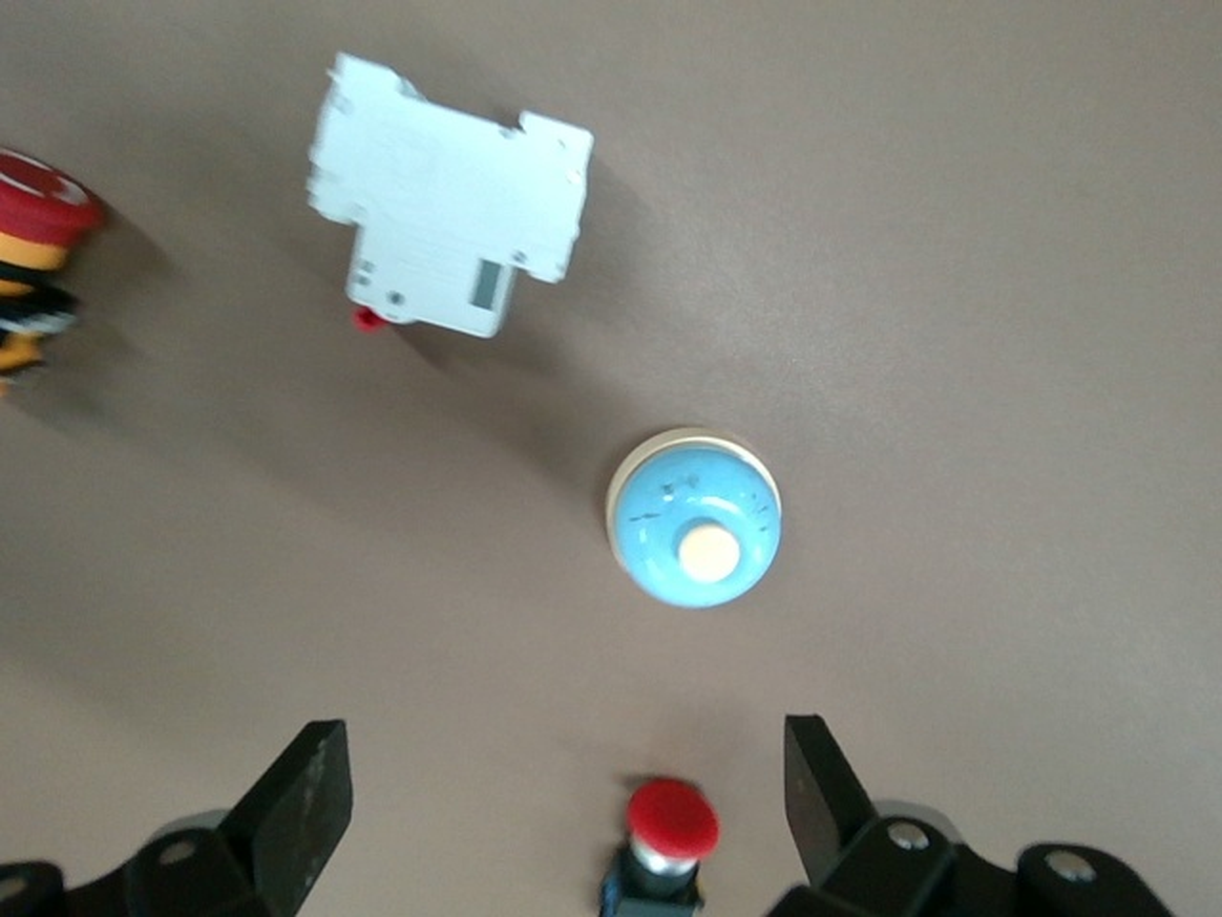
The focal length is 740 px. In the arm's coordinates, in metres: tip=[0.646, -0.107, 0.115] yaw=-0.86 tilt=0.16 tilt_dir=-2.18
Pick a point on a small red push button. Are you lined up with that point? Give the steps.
Small red push button: at (669, 831)
Spot straight below the gripper: (569, 531)
Error right in the image: about 0.037 m
Error up in the image: about -0.119 m
Image right, in the arm's axes = (cos(yaw), sin(yaw)) = (cos(-0.86), sin(-0.86)) = (0.652, -0.758)
Image up, in the arm's axes = (-sin(yaw), cos(yaw)) = (0.758, 0.652)
Move = error right * image right + error up * image up = 0.037 * (0.652, -0.758) + (-0.119) * (0.758, 0.652) = (-0.066, -0.106) m
Goal = tip + move = (0.646, -0.107) + (-0.066, -0.106) = (0.580, -0.213) m
Length of the move = sqrt((-0.066)^2 + (-0.106)^2) = 0.125 m
Lined up (within 0.02 m)? 0.125 >= 0.02, so no
